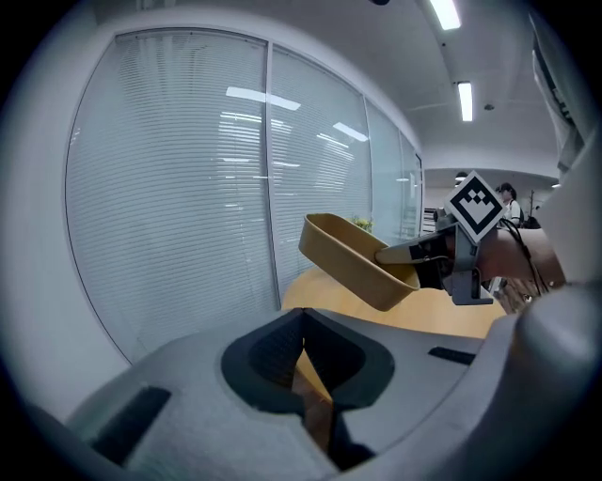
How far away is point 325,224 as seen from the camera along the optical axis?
0.244 meters

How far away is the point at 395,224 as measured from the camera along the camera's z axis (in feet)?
6.188

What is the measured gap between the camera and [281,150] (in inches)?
29.76

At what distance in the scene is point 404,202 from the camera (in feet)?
6.763

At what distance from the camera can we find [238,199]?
67.8 centimetres

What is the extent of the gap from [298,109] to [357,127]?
0.702 metres

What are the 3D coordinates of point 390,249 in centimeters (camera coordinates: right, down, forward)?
(13.8, 1.5, 19.7)

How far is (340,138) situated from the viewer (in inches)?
39.44

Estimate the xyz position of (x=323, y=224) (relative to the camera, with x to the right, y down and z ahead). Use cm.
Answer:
(3.8, -2.5, 24.1)

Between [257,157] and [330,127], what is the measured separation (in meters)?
0.682

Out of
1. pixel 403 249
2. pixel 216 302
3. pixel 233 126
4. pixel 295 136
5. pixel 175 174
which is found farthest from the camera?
pixel 295 136

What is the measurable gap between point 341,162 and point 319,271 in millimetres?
873

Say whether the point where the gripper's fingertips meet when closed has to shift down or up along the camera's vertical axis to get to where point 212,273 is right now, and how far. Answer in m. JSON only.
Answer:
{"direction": "down", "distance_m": 0.123}

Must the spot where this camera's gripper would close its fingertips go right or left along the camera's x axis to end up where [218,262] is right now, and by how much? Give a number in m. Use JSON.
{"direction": "left", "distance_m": 0.430}

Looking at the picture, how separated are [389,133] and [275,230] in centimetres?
213.5

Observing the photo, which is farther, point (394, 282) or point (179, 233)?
point (179, 233)

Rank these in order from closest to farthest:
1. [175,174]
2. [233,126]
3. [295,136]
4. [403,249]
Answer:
[403,249] < [175,174] < [233,126] < [295,136]

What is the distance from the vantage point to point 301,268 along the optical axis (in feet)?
3.227

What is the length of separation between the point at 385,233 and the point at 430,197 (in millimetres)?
3556

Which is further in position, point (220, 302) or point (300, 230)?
point (300, 230)

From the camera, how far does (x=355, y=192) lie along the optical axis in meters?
1.201

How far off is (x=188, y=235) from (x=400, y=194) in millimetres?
2548

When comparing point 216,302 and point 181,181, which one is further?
point 216,302

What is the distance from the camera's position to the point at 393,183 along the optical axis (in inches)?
66.81

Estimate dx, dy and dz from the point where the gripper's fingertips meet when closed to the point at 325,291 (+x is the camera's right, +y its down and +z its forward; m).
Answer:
(0.106, 0.185, 0.511)

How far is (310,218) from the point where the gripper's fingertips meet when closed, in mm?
132

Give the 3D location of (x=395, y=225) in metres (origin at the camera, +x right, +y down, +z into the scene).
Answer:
(1.418, -0.208, 1.898)
